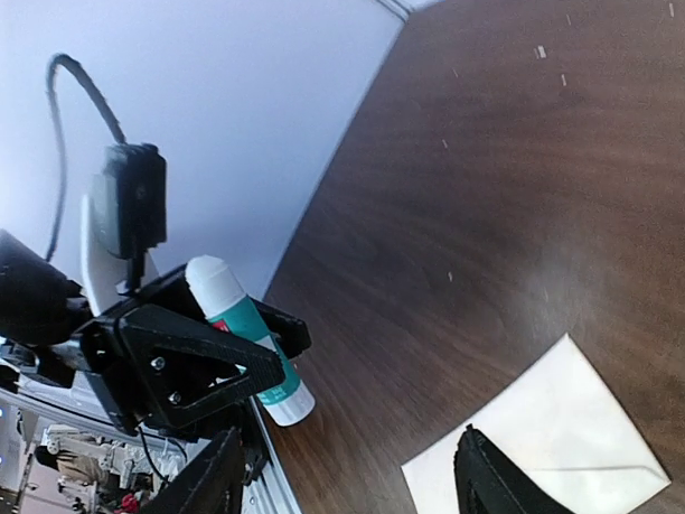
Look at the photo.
1. Determine the additional camera distance of the surface at x=252, y=428 over the surface at x=222, y=296. Measure in centimetres.
31.2 centimeters.
2. which is deeper the surface at x=61, y=300 or the surface at x=433, y=74
The surface at x=433, y=74.
3. What's the camera's distance to the surface at x=120, y=379 (centimetres)?
15.9 centimeters.
4. Estimate depth: the surface at x=252, y=290. Measure in centimetres.
66.2 centimeters.
5. Give the depth of the surface at x=15, y=194 relative to the camera. Measure in centimetres.
45.4 centimeters.
